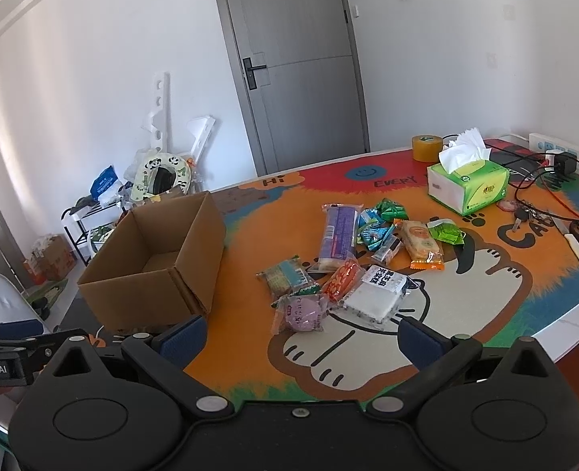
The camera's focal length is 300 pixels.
Query: distance from the door at column 304, row 70 to the colourful desk at column 493, row 323? [inches] Format: JSON
Result: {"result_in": 78.5}
Query: depth of the colourful desk at column 493, row 323
[inches] Format: JSON
Result: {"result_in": 10.2}
Query: Could you check which is nearer to the camera, the spot at pixel column 462, row 125 or the door at column 304, row 70? Format: JSON
Result: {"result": "spot at pixel column 462, row 125"}
Query: Determine whether the spot at pixel column 423, row 84 is positioned farther from the camera than the spot at pixel column 238, row 111. Format: JSON
Result: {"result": false}
